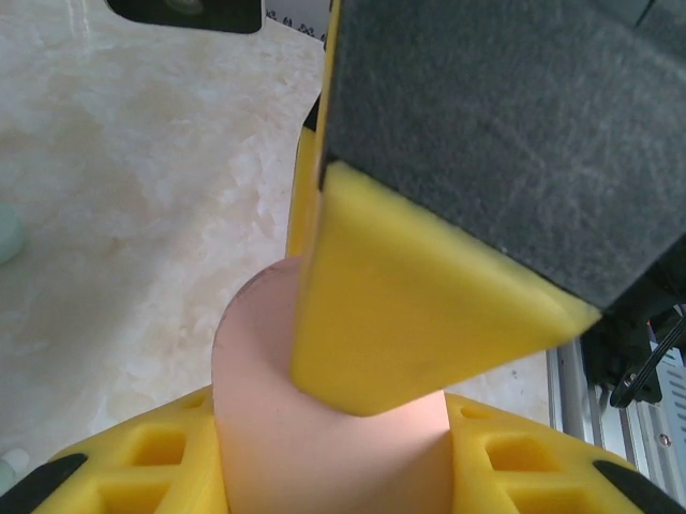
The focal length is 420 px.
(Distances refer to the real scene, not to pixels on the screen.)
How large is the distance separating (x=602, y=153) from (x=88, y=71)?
465mm

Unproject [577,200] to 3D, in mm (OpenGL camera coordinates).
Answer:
(22, 6, -39)

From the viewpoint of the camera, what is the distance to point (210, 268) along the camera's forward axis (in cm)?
31.6

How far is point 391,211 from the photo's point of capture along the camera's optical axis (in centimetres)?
4.1

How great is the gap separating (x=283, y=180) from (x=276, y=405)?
0.33 m

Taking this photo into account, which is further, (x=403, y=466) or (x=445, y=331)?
(x=403, y=466)

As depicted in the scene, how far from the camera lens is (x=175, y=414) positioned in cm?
7.4

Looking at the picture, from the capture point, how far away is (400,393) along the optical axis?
0.06 meters

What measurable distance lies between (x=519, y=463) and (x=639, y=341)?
16.44 inches

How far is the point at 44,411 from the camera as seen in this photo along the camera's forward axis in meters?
0.24

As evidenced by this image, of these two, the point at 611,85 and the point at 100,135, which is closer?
the point at 611,85

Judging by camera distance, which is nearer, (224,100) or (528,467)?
(528,467)

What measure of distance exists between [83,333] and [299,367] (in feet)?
0.84

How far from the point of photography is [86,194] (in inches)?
12.53

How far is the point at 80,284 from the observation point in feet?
0.92

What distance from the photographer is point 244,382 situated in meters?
0.07

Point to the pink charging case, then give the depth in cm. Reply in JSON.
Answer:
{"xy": [256, 364], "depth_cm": 7.2}

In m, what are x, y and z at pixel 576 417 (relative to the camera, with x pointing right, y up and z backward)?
(0.195, -0.127, -0.339)
